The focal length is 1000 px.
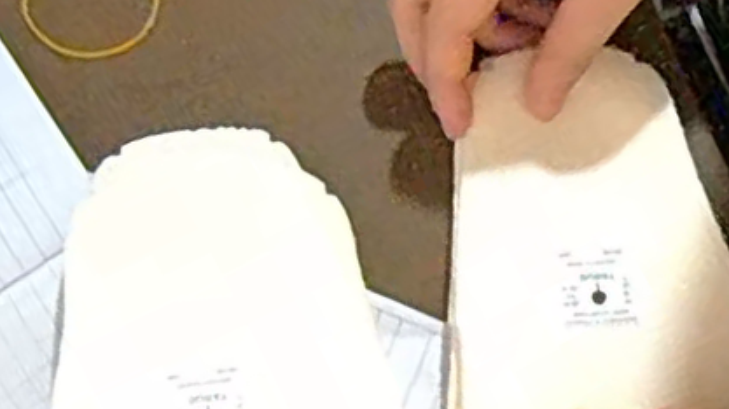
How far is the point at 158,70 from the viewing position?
0.373 m

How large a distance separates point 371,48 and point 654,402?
158mm

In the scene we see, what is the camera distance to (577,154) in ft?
1.154

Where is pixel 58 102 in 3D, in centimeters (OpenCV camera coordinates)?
(-11.1, -3.7, 36.3)

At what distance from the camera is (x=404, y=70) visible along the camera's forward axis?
1.205ft

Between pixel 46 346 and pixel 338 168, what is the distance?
0.115 m

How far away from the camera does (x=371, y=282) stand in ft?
1.139

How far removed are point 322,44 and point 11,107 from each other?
0.115 metres

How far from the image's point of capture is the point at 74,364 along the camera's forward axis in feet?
0.996

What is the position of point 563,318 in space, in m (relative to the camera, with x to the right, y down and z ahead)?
(0.066, 0.038, 0.336)

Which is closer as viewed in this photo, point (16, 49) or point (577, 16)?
point (577, 16)

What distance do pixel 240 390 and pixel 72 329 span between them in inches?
2.16

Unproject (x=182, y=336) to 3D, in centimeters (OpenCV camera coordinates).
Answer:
(-5.6, 4.1, 31.4)

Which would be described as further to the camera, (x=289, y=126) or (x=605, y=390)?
(x=289, y=126)

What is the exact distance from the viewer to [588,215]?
0.347 m

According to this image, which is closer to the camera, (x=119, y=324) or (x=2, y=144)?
(x=119, y=324)

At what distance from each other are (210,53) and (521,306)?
0.148m

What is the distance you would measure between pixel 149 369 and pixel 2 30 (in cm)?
14.9

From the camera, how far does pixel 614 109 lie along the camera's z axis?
354mm

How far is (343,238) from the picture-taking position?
0.347m

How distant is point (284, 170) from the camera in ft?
1.156
